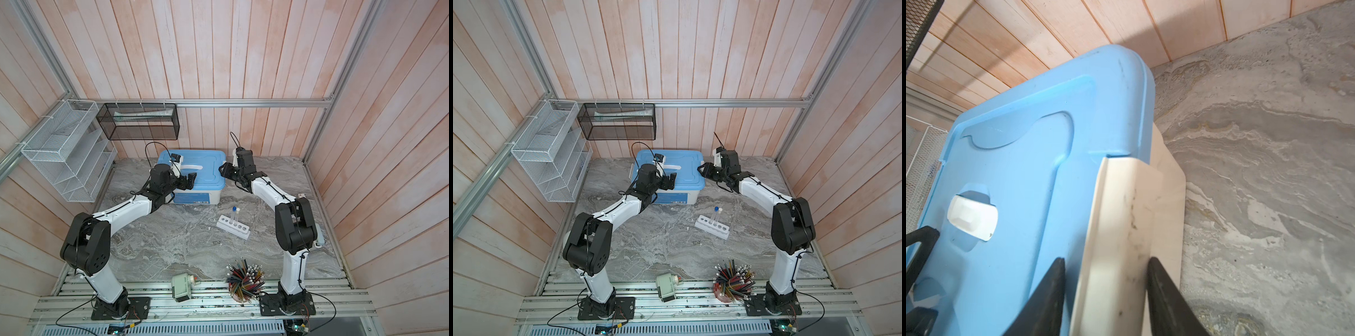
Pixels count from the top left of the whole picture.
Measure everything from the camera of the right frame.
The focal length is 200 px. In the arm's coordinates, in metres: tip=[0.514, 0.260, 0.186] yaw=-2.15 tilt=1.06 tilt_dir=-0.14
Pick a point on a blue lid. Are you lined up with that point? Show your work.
Blue lid: at (1019, 166)
Where the gripper would land, going straight down: (1196, 261)
Gap right in the picture ≈ -0.070 m
Gap up in the picture ≈ 0.064 m
Picture right, in the arm's axes = (cos(yaw), sin(yaw)) = (cos(-2.15), sin(-2.15)) = (-0.547, -0.837)
Picture up, in the arm's axes = (-sin(yaw), cos(yaw)) = (0.837, -0.547)
Move = gap right × picture right + gap up × picture up = -0.070 × (-0.547, -0.837) + 0.064 × (0.837, -0.547) = (0.092, 0.024) m
Goal = tip + move = (0.514, 0.260) + (0.092, 0.024) = (0.606, 0.284) m
Distance to move = √(0.092² + 0.024²) = 0.095 m
Lined up (within 0.02 m)? 0.095 ≥ 0.02, so no
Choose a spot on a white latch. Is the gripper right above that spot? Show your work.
White latch: at (1121, 215)
Where the gripper would land, going straight down: (1196, 261)
Gap right in the picture ≈ 0.021 m, ignoring height (the point only appears left of the landing spot because of the viewpoint)
Gap up in the picture ≈ 0.019 m
Picture right, in the arm's axes = (cos(yaw), sin(yaw)) = (cos(-2.15), sin(-2.15)) = (-0.547, -0.837)
Picture up, in the arm's axes = (-sin(yaw), cos(yaw)) = (0.837, -0.547)
Move = gap right × picture right + gap up × picture up = 0.021 × (-0.547, -0.837) + 0.019 × (0.837, -0.547) = (0.004, -0.028) m
Goal = tip + move = (0.514, 0.260) + (0.004, -0.028) = (0.518, 0.232) m
Distance to move = √(0.004² + (-0.028)²) = 0.028 m
Lined up (within 0.02 m)? 0.028 ≥ 0.02, so no
